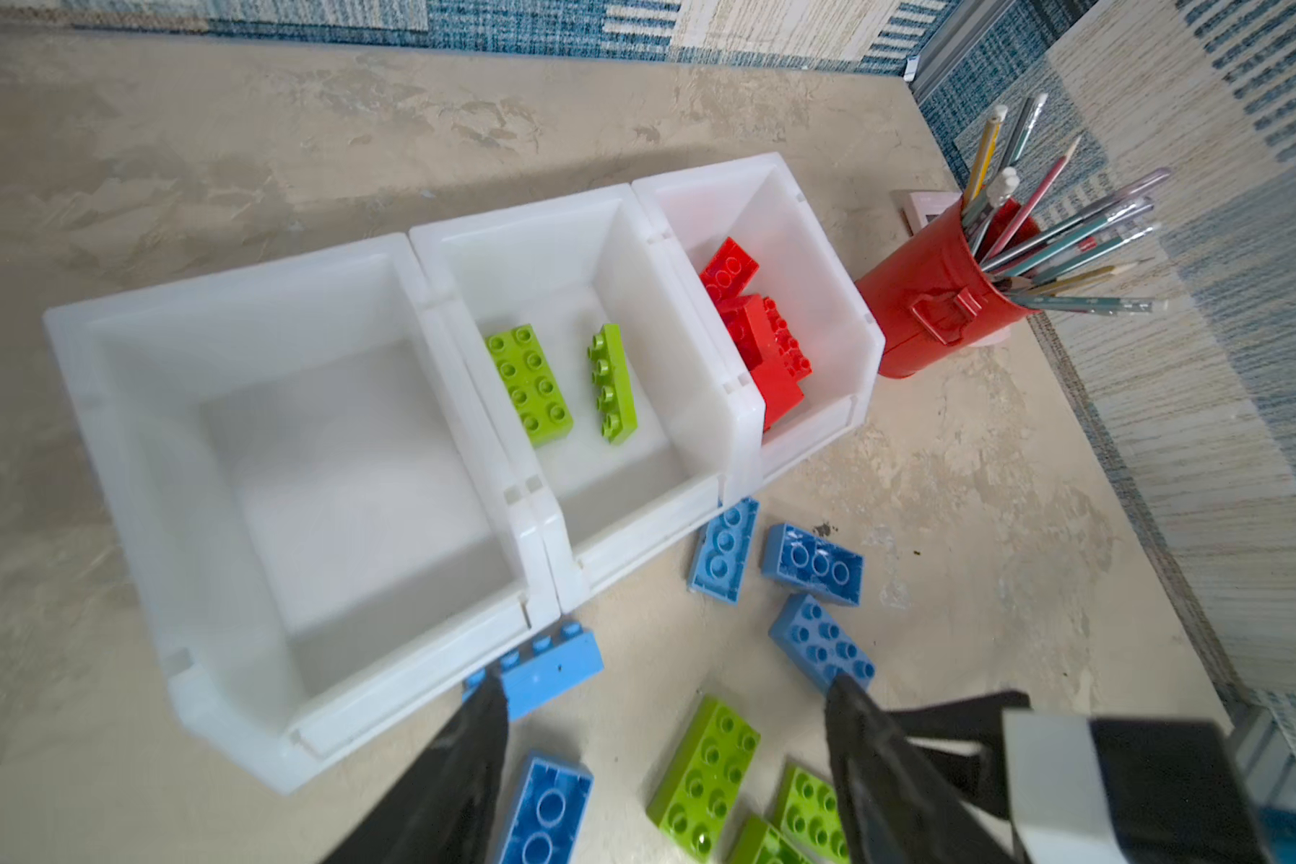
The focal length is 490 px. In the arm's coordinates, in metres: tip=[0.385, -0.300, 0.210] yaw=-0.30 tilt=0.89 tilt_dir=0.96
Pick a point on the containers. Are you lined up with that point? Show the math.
Containers: pixel (517, 217)
Going straight down, the gripper lands at: (545, 652)
Offset right in the image ≈ -0.035 m
Offset up in the image ≈ 0.189 m
Image right, in the arm's axes = (cos(yaw), sin(yaw)) = (cos(-0.30), sin(-0.30)) = (0.955, -0.296)
Image up, in the arm's axes = (-sin(yaw), cos(yaw)) = (0.296, 0.955)
Move = offset right × image right + offset up × image up = -0.035 × (0.955, -0.296) + 0.189 × (0.296, 0.955) = (0.023, 0.191) m
Target = tip + move = (0.385, -0.300) + (0.023, 0.191) = (0.408, -0.109) m
Length of the move = √(0.023² + 0.191²) = 0.192 m
Lined up (within 0.02 m)? 0.192 ≥ 0.02, so no
